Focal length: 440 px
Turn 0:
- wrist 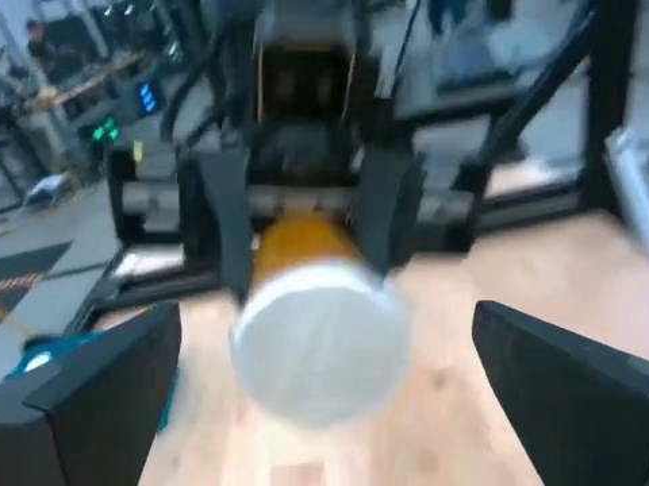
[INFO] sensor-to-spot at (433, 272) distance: 22.1 in
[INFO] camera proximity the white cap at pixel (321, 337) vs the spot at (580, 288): the white cap at pixel (321, 337)
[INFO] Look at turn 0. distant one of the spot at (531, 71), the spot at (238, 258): the spot at (531, 71)
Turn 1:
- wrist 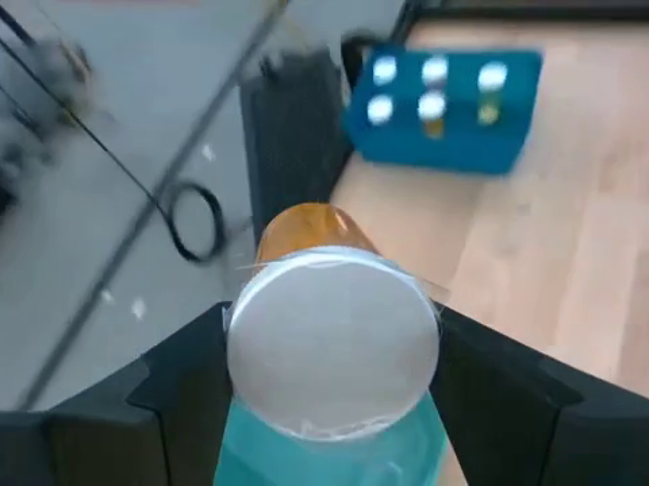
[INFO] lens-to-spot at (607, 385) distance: 2.7 in
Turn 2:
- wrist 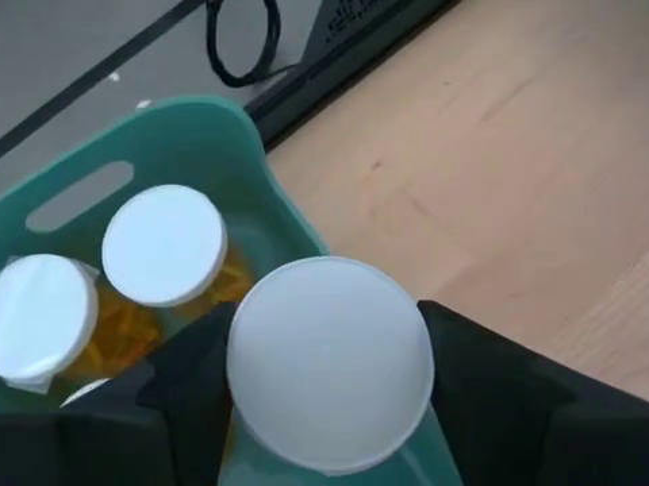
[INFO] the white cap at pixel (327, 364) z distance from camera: 3.6 in
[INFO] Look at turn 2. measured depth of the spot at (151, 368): 2.7 in
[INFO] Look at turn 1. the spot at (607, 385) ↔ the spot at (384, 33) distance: 23.6 in
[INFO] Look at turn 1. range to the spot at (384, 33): 23.1 in
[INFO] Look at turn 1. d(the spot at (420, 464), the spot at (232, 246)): 54.2 in
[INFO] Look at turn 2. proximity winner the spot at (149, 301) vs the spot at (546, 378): the spot at (546, 378)
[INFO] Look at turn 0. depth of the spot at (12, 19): 163.7 in
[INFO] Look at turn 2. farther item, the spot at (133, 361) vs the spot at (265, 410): the spot at (133, 361)
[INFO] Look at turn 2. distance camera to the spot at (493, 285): 7.9 in
